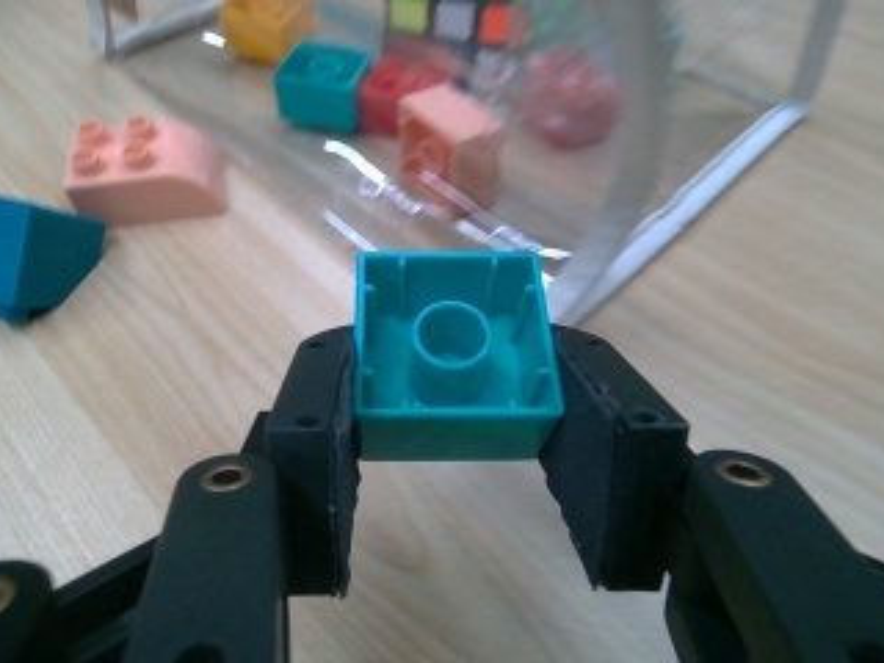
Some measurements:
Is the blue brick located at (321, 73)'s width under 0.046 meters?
Yes.
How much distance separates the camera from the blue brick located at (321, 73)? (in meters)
0.227 meters.
